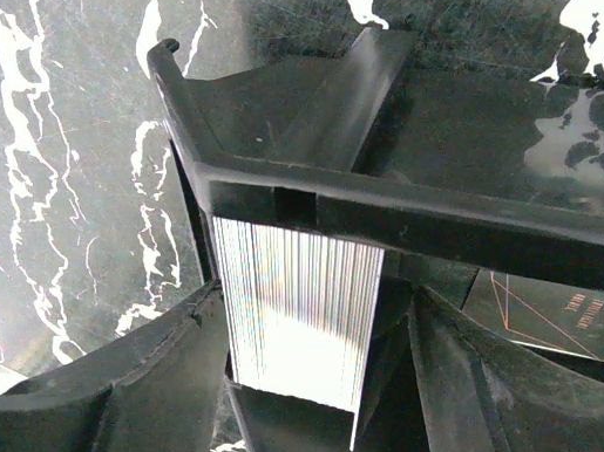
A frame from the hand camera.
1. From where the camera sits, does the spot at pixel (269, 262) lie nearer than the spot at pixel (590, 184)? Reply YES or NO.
NO
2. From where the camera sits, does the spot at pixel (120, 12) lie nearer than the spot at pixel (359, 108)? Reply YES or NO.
NO
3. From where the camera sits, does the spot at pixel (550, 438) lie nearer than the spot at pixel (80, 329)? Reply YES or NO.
YES
